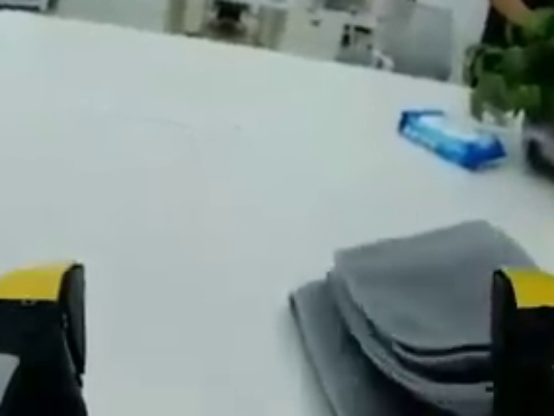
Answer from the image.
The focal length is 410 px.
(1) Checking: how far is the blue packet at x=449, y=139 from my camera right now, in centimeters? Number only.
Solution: 59.2
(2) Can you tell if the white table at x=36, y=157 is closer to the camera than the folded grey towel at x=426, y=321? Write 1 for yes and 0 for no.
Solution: 0
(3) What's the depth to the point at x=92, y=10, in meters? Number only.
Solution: 2.265
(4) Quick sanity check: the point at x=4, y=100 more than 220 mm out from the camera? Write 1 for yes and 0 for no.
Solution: 1
